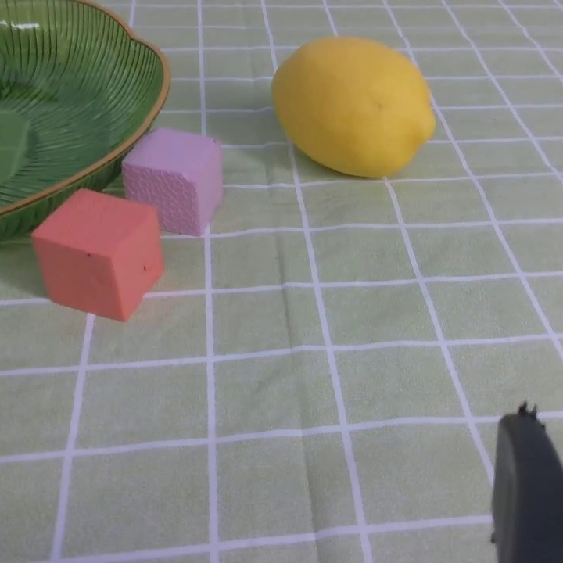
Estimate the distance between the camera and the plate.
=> Maybe 41.9 cm.
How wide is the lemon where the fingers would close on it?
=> Around 8.3 cm across.
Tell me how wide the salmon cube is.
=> Probably around 5.8 cm.
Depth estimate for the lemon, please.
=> That's 34.6 cm.
